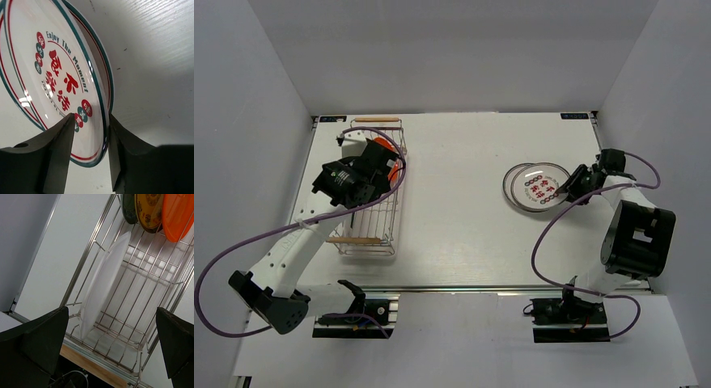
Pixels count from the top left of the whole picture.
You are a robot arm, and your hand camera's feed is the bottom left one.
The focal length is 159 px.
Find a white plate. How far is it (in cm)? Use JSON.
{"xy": [106, 281], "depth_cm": 18.7}
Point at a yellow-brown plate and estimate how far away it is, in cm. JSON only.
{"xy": [150, 210], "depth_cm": 31.3}
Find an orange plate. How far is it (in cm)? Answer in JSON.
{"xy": [181, 214], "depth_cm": 33.8}
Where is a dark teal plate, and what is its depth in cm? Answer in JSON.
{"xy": [129, 207], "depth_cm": 28.9}
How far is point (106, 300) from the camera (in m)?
0.397
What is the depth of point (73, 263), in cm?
42.7
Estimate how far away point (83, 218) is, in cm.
42.2
